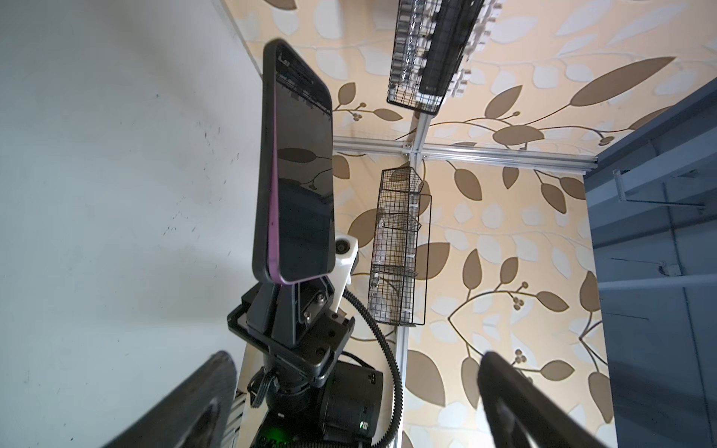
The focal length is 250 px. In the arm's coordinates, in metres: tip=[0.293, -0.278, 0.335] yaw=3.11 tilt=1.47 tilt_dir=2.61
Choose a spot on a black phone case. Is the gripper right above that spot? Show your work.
Black phone case: at (267, 155)
Going straight down, the gripper lands: left of the image
Error right in the image ≈ 0.100 m
Error up in the image ≈ 0.005 m
Image right, in the arm's axes = (cos(yaw), sin(yaw)) = (cos(3.11), sin(3.11)) = (-1.000, 0.032)
Image up, in the arm's axes = (-sin(yaw), cos(yaw)) = (-0.032, -1.000)
Move = error right * image right + error up * image up = 0.100 * (-1.000, 0.032) + 0.005 * (-0.032, -1.000) = (-0.100, -0.002) m
Goal = tip + move = (0.293, -0.278) + (-0.100, -0.002) = (0.193, -0.280) m
Distance to move = sqrt((-0.100)^2 + (-0.002)^2) = 0.100 m
Lined up (within 0.02 m)? 0.100 >= 0.02, so no
